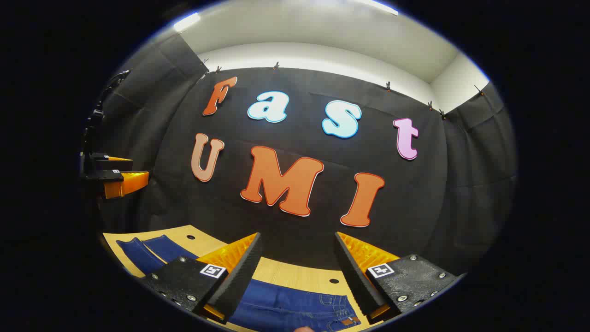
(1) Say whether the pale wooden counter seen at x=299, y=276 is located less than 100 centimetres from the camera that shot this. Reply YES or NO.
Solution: YES
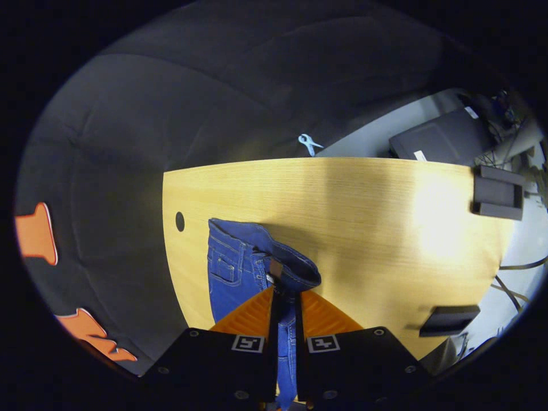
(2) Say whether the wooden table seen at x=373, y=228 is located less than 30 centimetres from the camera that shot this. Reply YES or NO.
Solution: YES
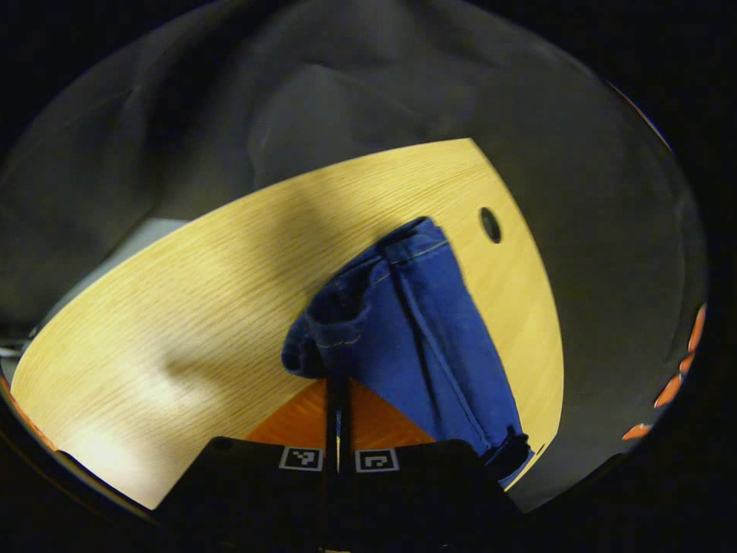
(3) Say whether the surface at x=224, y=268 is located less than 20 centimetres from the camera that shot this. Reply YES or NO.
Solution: YES
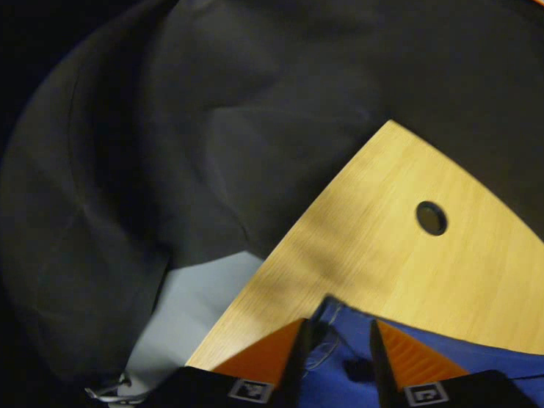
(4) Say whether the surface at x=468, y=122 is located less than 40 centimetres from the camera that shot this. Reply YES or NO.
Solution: YES
